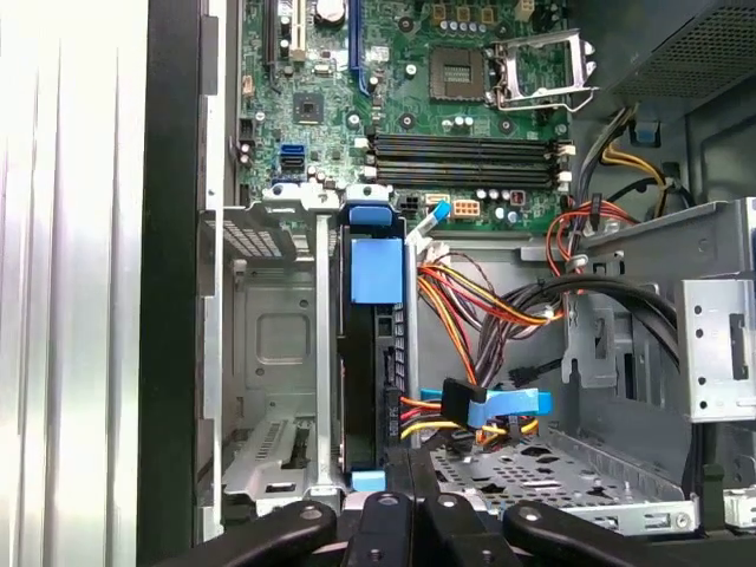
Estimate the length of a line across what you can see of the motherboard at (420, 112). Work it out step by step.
True size ≈ 24.3 cm
Endpoints: (241, 109), (569, 116)
Size in pixels = √((569 − 241)² + (116 − 109)²) = 328 px
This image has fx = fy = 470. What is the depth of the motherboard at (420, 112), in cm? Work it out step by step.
Distance = focal length × true size ÷ size in pixels = 470 × 24.3 ÷ 328 = 34.8 cm
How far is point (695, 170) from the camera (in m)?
0.369
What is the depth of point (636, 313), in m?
0.259
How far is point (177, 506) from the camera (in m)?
0.159
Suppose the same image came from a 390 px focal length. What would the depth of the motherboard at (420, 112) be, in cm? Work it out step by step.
Distance = focal length × true size ÷ size in pixels = 390 × 24.3 ÷ 328 = 28.9 cm
